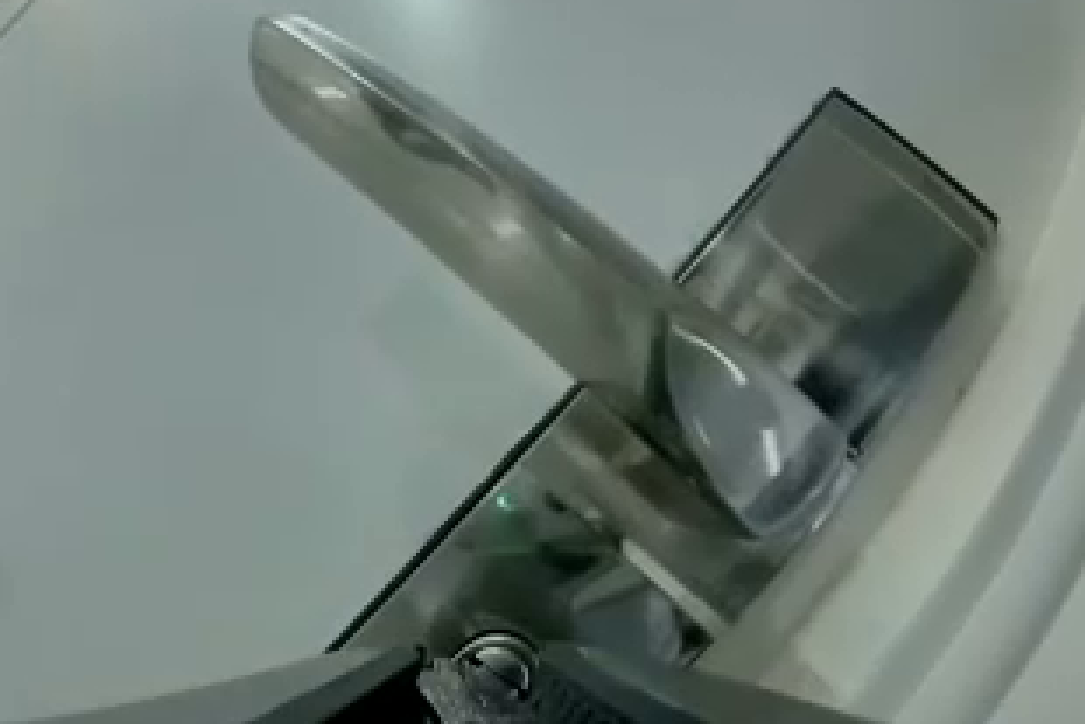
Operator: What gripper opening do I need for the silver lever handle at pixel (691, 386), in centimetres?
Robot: 2.0 cm
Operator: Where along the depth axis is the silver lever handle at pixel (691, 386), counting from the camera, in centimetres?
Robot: 6.9 cm
